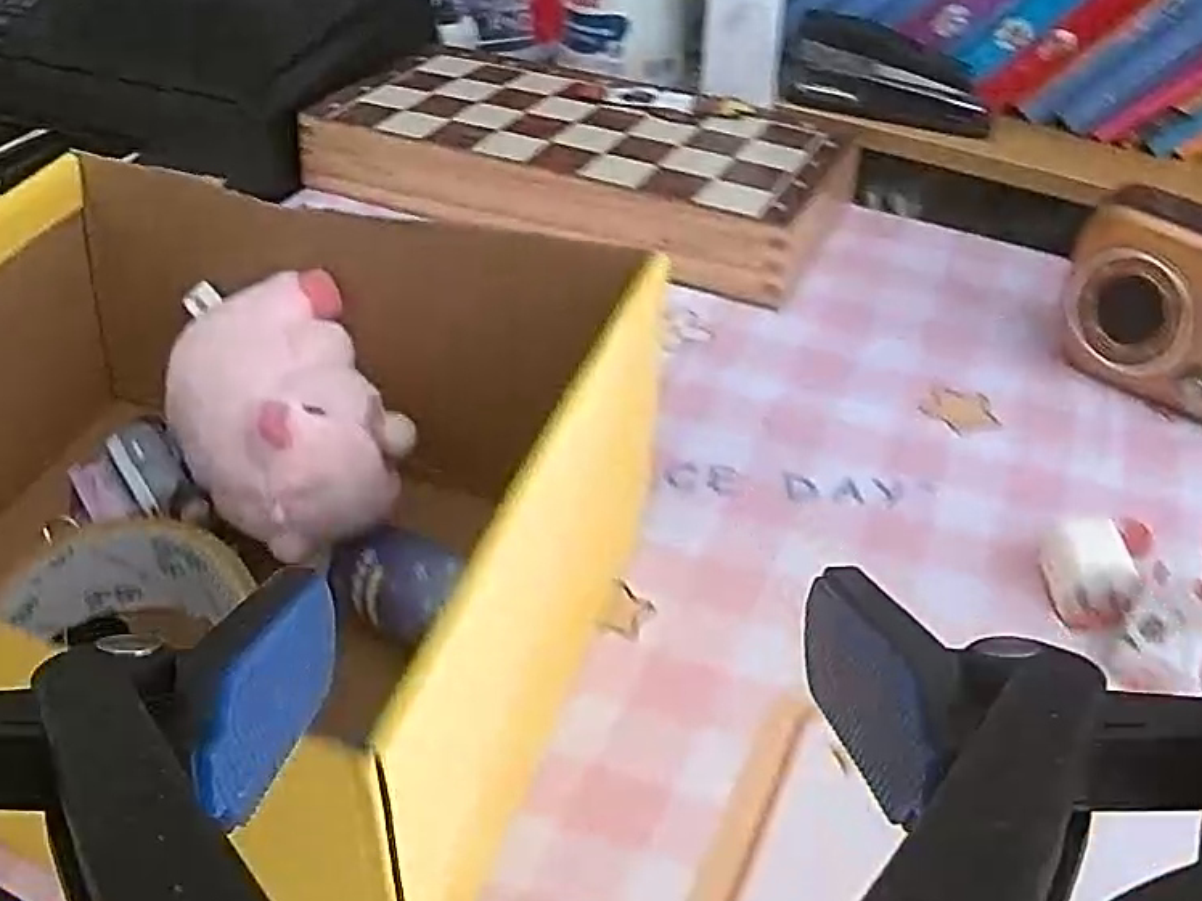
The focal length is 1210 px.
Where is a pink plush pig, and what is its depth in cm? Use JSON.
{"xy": [272, 408], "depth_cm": 35.8}
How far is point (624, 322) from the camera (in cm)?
34.4
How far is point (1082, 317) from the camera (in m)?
0.524
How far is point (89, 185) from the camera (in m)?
0.442
